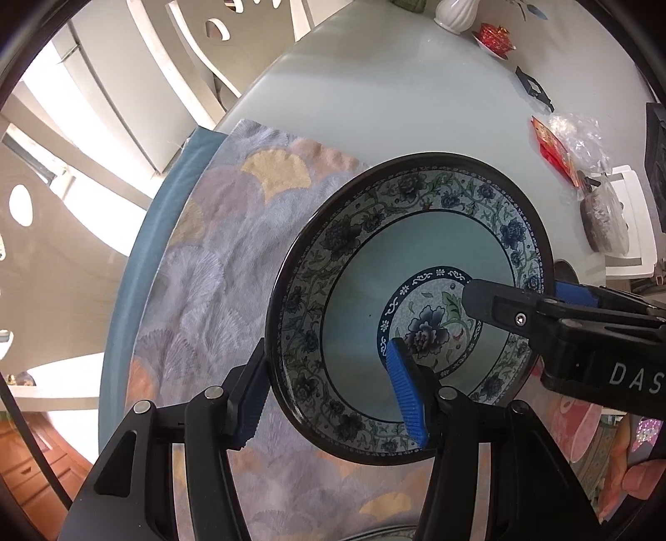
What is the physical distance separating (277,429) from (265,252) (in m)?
0.134

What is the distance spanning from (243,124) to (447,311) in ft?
0.728

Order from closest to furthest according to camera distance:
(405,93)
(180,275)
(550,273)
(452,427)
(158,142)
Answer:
(452,427) < (550,273) < (180,275) < (405,93) < (158,142)

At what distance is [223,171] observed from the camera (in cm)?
18.3

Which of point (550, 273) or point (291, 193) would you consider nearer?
point (550, 273)

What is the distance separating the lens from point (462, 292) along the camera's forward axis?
0.131 m

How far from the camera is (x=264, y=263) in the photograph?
17.7 cm

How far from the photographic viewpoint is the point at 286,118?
23.1cm

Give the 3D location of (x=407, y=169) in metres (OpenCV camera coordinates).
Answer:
(0.034, -0.050, 0.104)

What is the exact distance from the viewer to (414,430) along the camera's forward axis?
0.241ft

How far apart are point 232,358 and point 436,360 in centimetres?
13.2

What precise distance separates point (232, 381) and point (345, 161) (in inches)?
7.30

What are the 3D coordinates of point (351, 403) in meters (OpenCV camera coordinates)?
(0.012, 0.066, 0.129)

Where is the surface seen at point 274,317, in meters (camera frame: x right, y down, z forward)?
(-0.024, 0.016, 0.108)

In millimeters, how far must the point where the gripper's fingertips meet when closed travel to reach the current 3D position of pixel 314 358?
11

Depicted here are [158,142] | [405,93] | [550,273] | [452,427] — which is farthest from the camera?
[158,142]

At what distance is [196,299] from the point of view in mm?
166

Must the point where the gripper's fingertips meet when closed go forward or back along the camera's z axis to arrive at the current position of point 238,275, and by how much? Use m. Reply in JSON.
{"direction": "forward", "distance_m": 0.043}

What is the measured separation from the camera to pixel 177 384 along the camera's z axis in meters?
0.154

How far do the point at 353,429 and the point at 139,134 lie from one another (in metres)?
1.092

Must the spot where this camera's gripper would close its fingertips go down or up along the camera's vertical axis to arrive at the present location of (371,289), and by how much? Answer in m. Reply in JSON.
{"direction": "up", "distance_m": 0.031}

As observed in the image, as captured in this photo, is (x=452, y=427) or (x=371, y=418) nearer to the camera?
(x=452, y=427)

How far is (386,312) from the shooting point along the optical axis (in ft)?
0.428

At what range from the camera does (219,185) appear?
181 mm

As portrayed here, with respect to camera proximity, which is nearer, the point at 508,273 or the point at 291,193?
the point at 508,273

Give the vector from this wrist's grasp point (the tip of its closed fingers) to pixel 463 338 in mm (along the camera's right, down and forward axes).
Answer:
(78, -1, 4)

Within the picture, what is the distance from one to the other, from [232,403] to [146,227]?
0.171 metres
